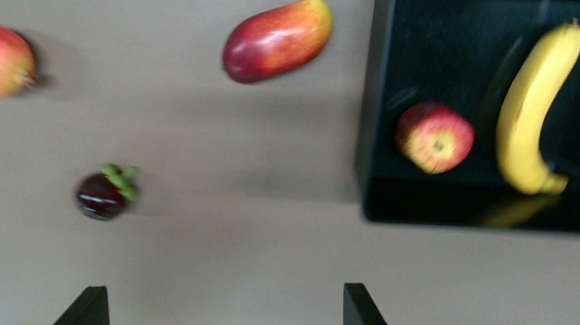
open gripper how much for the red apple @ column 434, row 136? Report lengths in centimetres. 7.4 cm
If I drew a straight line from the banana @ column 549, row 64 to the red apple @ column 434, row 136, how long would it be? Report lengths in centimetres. 13.5 cm
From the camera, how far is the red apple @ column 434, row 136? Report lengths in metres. 0.397 m
